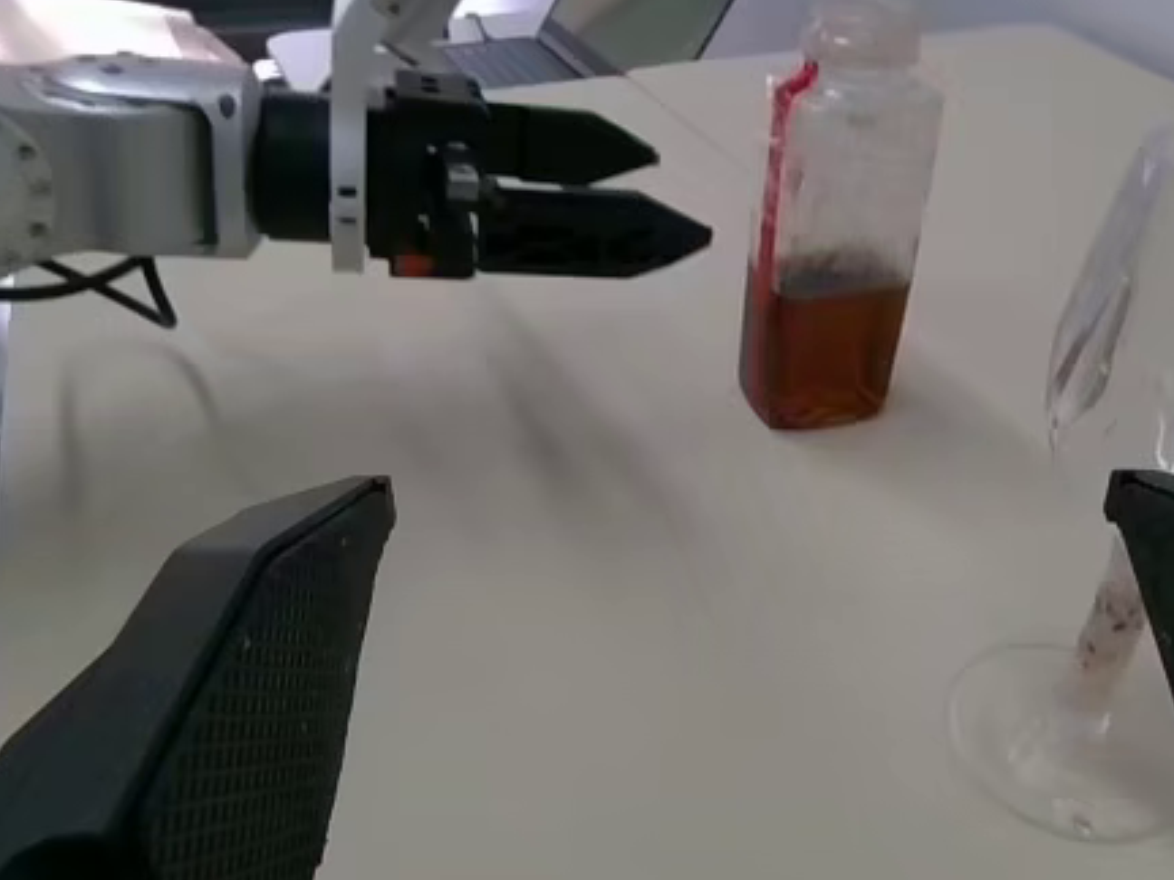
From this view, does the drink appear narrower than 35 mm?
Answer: no
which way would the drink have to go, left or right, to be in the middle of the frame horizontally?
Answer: left
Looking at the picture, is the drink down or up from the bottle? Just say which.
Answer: down
